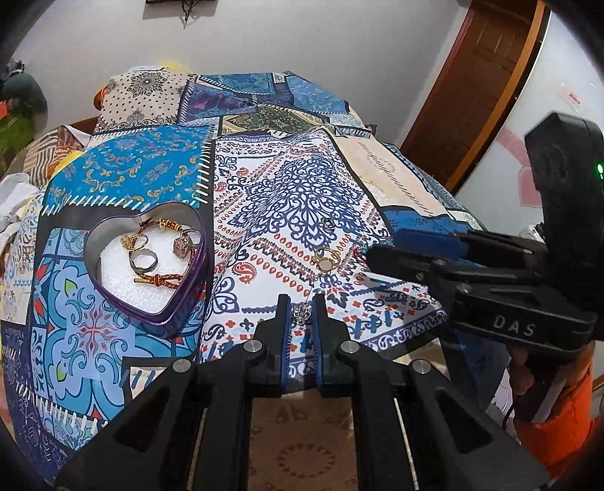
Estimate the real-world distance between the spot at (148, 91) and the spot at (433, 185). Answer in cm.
approximately 65.7 centimetres

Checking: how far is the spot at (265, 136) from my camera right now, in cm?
approximately 31.1 centimetres

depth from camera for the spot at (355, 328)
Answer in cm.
approximately 12.1 centimetres

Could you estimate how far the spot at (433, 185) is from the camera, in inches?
approximately 14.6 inches

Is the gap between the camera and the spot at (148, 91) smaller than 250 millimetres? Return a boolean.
false

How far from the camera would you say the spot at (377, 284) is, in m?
approximately 0.152 metres

